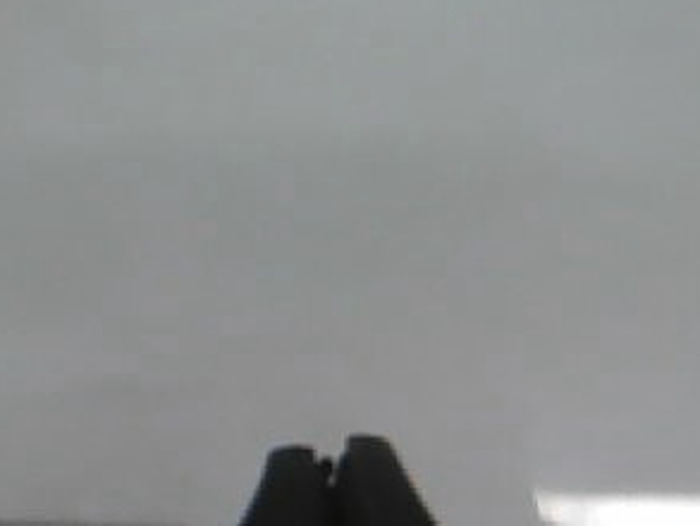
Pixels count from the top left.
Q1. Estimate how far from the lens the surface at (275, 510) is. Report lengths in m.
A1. 0.098 m

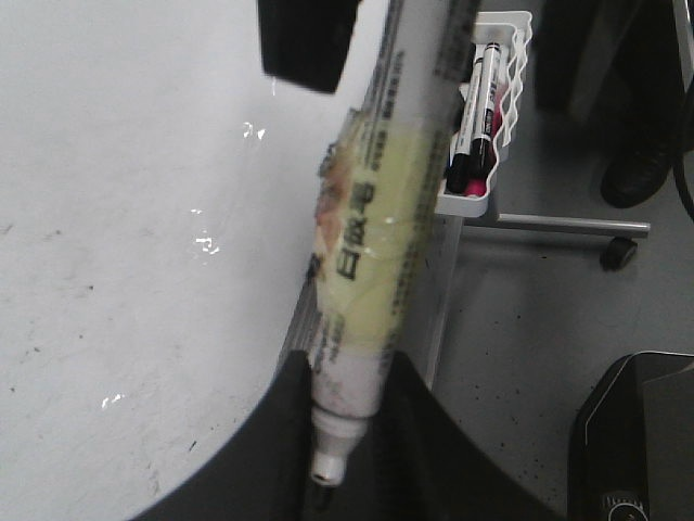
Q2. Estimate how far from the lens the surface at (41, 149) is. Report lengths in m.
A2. 0.202 m

